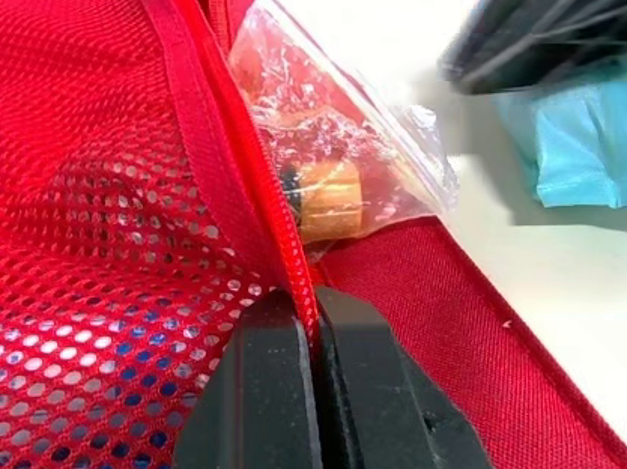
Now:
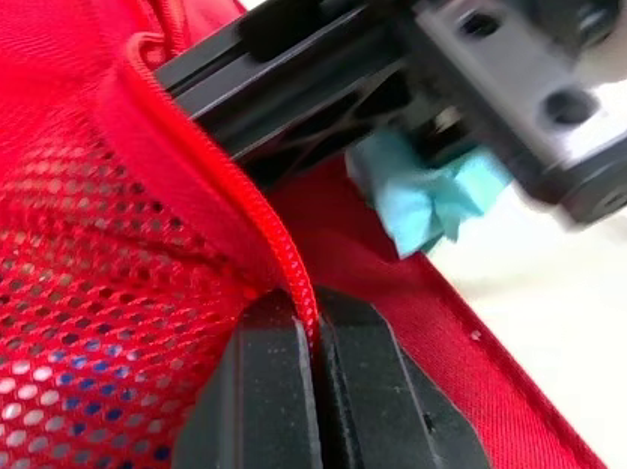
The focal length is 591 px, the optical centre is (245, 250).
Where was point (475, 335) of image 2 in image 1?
[505, 324]
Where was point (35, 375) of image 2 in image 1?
[81, 338]
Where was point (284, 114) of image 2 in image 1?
moved
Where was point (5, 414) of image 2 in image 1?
[52, 374]
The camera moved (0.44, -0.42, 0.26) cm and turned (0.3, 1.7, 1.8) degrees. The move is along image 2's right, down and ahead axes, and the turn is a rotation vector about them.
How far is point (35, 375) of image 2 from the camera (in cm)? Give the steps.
Match in image 1: (81, 338)
Lens distortion: small
Without the rotation = (81, 338) rotated by (-0.3, -1.7, -1.8) degrees = (65, 347)
Shift in x = 65 - 35 = 30 px
Pixels from centre = 65 - 245 = -180 px
Depth = (focal length * move right - pixels from centre * move ahead) / shift = (591 * 0.44 - (-180) * 0.26) / 30 = (260.04 - (-46.8)) / 30 = 306.84 / 30 = 10.2 cm
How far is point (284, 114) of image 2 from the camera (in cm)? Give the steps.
Match in image 1: it moved, so can't triangulate
Depth: about 10.3 cm
